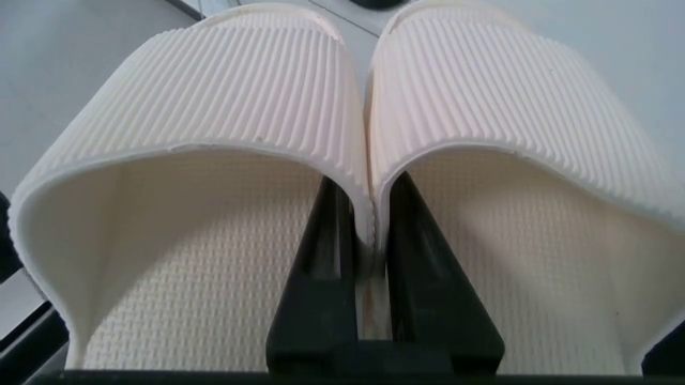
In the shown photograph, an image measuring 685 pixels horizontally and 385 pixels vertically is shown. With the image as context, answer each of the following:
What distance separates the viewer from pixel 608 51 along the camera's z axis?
287mm

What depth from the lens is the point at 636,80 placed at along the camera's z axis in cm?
27.7

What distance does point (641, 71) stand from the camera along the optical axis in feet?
0.914

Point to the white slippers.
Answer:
(257, 96)
